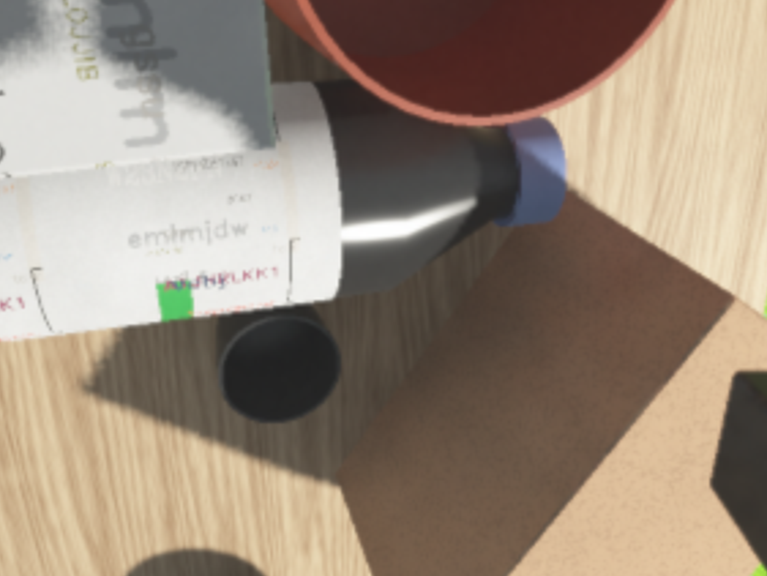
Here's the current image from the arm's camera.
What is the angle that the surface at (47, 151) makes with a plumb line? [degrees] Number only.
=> 90
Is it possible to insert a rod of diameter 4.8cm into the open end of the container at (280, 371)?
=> No
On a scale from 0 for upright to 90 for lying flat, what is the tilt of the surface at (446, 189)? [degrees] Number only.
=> 61
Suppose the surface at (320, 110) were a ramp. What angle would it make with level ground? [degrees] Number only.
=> 62
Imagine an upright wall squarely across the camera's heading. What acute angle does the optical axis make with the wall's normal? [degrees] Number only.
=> 59
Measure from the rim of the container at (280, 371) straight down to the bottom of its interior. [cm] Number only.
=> 2.3
